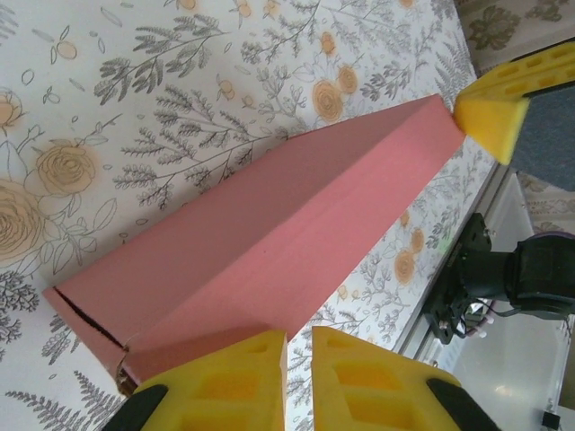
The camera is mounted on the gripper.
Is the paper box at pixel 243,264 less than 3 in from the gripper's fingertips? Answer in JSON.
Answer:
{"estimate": true}
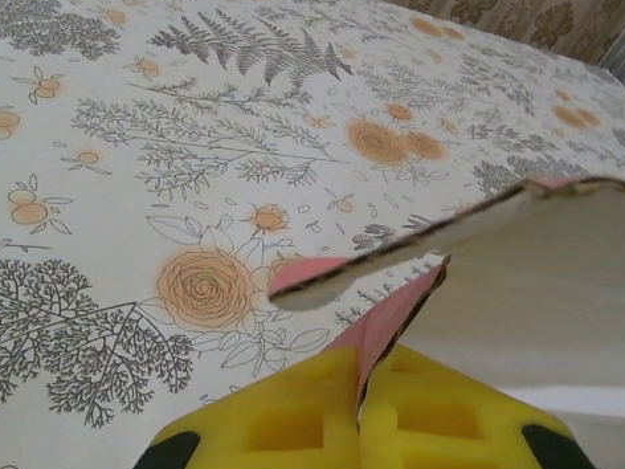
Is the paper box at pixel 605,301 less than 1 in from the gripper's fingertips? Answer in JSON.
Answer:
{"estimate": false}
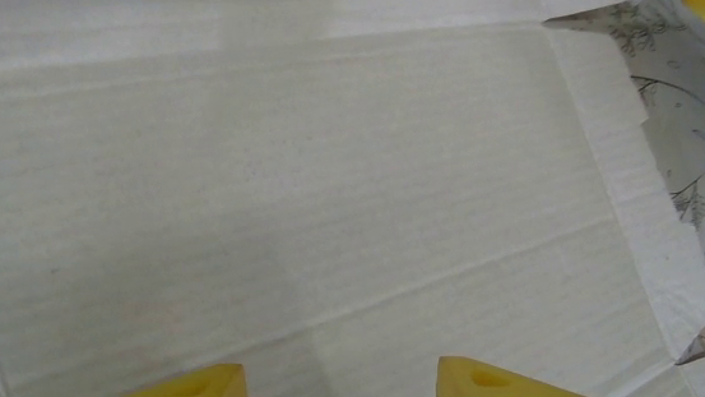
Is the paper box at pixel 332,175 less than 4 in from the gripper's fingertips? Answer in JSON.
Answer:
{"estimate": true}
